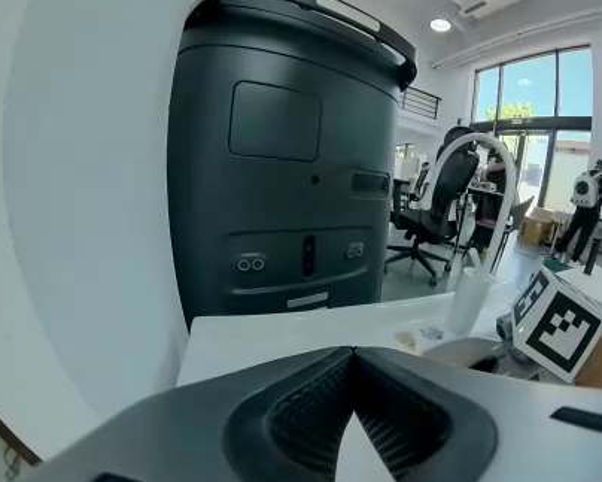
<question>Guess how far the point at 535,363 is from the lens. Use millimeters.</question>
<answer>About 104 mm</answer>
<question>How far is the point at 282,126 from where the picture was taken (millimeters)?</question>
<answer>About 364 mm</answer>
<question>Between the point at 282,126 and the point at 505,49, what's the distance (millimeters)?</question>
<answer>About 6710 mm</answer>
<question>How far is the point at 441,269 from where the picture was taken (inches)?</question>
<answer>About 66.3 in</answer>
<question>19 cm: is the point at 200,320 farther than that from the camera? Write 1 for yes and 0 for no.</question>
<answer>1</answer>
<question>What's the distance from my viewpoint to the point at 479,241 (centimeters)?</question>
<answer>About 206.5 cm</answer>
